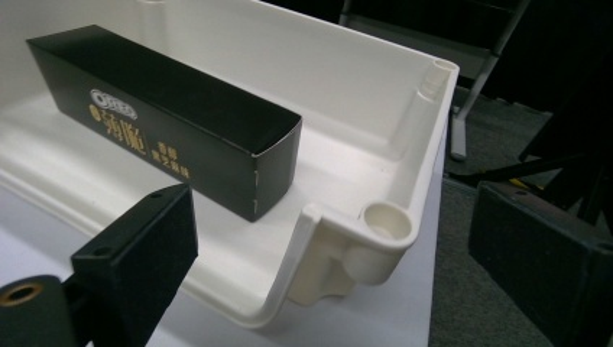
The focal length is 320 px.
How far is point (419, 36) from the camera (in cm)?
166.9
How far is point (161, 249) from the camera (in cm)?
7.4
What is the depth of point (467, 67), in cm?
165.6
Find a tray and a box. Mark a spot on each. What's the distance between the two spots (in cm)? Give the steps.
Tray: pixel (366, 88), depth: about 26.1 cm
Box: pixel (211, 133), depth: about 16.1 cm
Gap across the image: about 11.0 cm
Depth gap = 26.1 - 16.1 = 10.0 cm
Straight-line distance = sqrt(gap across the image^2 + depth gap^2) = sqrt(11.0^2 + 10.0^2) = 14.9 cm
